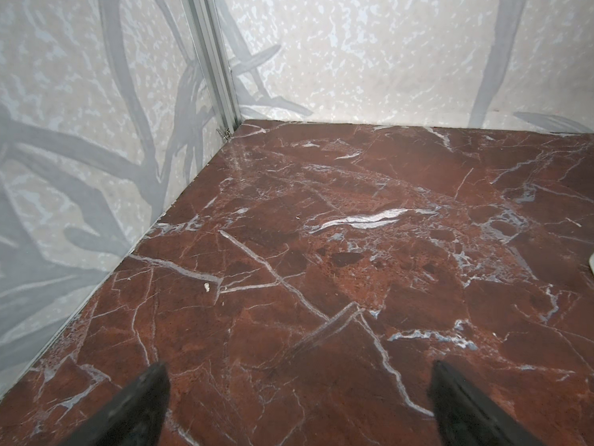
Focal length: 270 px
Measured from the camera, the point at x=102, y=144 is 29.3 cm away.
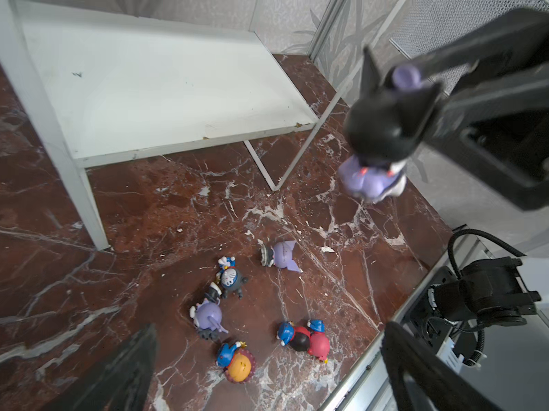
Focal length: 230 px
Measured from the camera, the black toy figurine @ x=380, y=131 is 10.0 cm away.
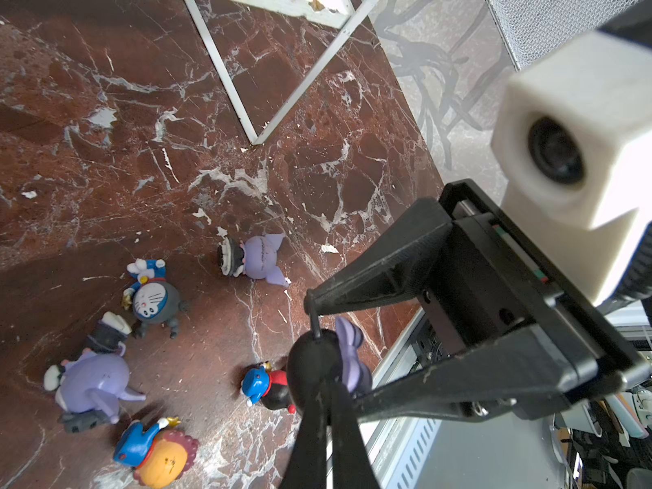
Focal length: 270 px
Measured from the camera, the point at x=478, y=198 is 13.7 cm away.
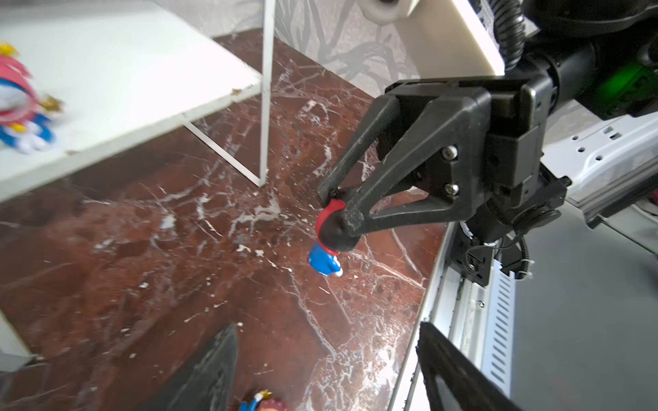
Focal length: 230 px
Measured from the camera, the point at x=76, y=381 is 20.5 cm away.
